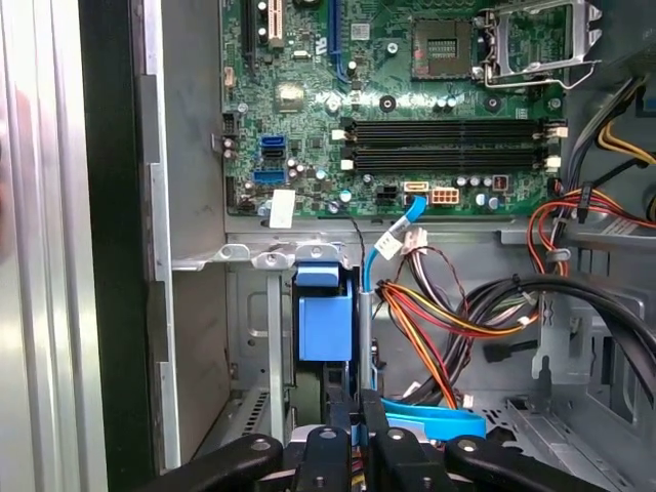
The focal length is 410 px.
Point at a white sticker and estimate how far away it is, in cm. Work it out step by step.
Pixel: (283, 202)
Edges: (282, 190), (282, 228)
Size in pixels = 228 - 190 = 38 px
Real size ~ 2.4 cm
Distance from the camera = focal length * real size / size in pixels = 410 * 2.4 / 38 = 25.9 cm
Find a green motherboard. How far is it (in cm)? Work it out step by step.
Pixel: (340, 89)
Edges: (222, 108), (562, 108)
Size in pixels = 562 - 222 = 340 px
Real size ~ 24.4 cm
Distance from the camera = focal length * real size / size in pixels = 410 * 24.4 / 340 = 29.4 cm
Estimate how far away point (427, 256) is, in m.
0.309
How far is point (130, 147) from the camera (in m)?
0.145
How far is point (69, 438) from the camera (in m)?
0.342
